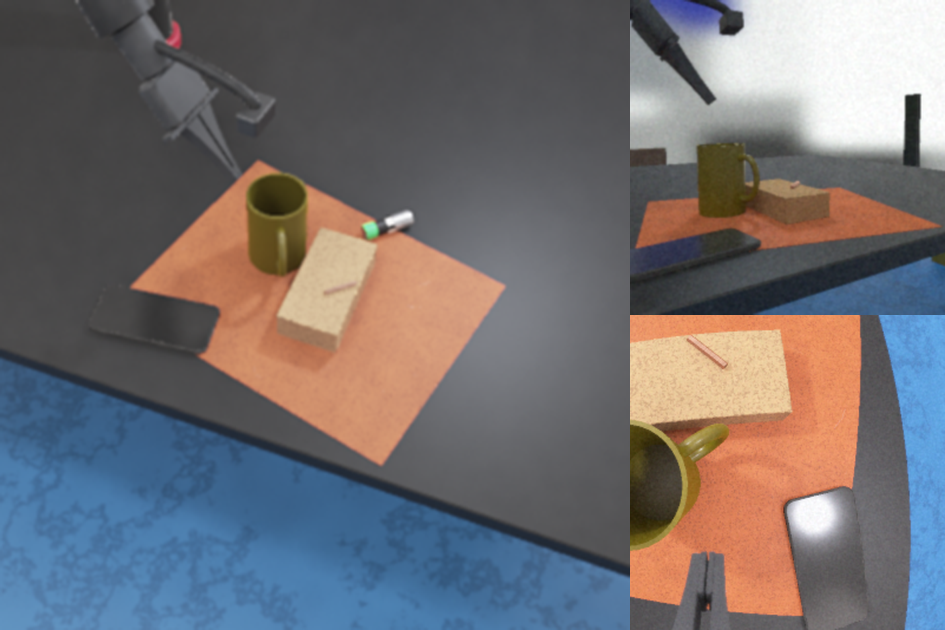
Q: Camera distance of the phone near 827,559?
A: 28.4 cm.
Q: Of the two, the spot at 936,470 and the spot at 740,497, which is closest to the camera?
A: The spot at 740,497.
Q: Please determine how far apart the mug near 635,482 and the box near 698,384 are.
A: 11.0 cm.
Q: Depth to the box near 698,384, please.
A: 22.7 cm.
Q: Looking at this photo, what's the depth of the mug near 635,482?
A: 24.6 cm.
